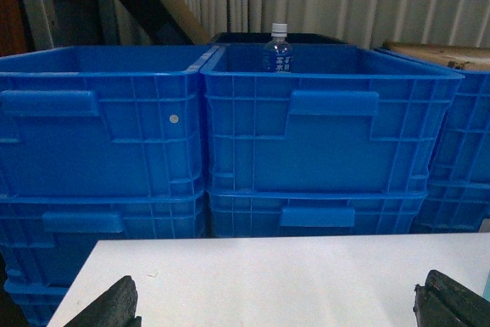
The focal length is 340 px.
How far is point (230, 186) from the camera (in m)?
0.476
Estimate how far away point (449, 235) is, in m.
0.489
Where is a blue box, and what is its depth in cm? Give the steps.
Pixel: (273, 214)
Edges: (212, 214), (415, 215)
Size in the image = √((415 - 212)² + (215 - 214)²) = 203 px
Actual size ≈ 30.1 cm
Distance = focal length × actual size / size in the image = 340 × 30.1 / 203 = 50.4 cm
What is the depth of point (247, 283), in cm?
40.4
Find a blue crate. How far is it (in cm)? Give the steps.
Pixel: (347, 123)
Edges: (209, 117), (442, 120)
Size in the image = √((442 - 209)² + (120 - 117)²) = 233 px
Actual size ≈ 29.9 cm
Distance = focal length × actual size / size in the image = 340 × 29.9 / 233 = 43.6 cm
